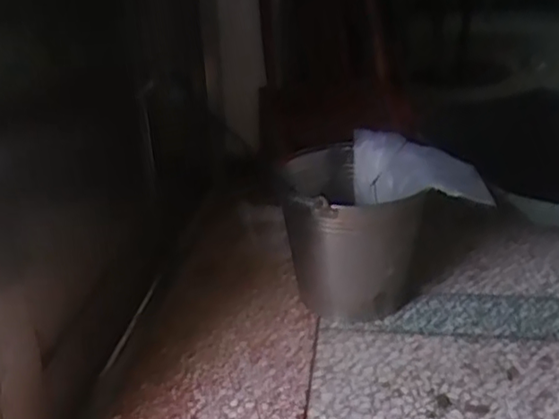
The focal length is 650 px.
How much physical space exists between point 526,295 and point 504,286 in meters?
0.050

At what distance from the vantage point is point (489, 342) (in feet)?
4.170

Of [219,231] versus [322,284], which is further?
[219,231]

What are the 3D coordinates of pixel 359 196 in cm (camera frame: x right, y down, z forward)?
(16.9, -2.7, 138.4)

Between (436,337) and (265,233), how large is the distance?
0.468m

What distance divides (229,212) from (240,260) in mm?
149

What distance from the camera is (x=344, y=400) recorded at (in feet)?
3.728

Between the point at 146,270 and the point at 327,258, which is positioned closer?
the point at 327,258

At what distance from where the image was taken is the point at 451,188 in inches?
47.58

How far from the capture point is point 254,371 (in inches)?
47.81

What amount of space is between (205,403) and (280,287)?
368mm

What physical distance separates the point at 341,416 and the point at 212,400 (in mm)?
226

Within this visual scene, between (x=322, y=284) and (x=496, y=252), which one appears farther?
(x=496, y=252)

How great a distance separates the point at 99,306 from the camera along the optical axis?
139.0cm

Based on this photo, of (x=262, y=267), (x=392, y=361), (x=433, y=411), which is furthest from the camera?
(x=262, y=267)

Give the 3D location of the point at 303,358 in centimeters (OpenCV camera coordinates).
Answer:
(4.5, 28.4, 124.7)

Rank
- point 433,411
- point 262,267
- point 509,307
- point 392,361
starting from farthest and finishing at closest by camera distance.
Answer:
point 262,267
point 509,307
point 392,361
point 433,411

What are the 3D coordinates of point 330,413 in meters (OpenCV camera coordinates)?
(0.086, 0.346, 1.111)

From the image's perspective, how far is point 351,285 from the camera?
1292 millimetres

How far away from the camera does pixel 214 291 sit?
5.032 ft

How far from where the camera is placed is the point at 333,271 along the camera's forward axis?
125.8 centimetres

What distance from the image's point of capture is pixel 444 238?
142.5 cm

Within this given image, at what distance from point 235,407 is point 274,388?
87mm
